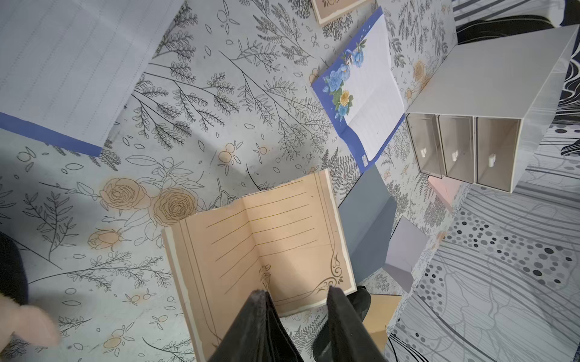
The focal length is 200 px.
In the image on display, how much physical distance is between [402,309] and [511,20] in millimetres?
696

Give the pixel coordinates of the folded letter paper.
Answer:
(260, 241)

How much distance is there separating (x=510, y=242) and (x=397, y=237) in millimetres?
449

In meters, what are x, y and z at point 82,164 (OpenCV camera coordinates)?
(-0.159, -0.012, 0.153)

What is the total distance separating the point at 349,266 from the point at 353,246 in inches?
7.42

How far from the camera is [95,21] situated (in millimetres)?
136

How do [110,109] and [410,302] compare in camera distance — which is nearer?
[110,109]

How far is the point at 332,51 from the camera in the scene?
24.5cm

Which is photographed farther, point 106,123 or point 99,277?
point 99,277

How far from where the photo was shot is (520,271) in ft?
1.921

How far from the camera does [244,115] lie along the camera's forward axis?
0.208 m

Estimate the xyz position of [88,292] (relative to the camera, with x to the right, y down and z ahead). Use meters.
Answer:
(-0.179, 0.090, 0.177)

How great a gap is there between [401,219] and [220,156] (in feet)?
1.373

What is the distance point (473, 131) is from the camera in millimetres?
298

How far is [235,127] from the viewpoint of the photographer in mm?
206

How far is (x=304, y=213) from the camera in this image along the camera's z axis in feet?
0.691

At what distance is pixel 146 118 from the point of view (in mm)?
166
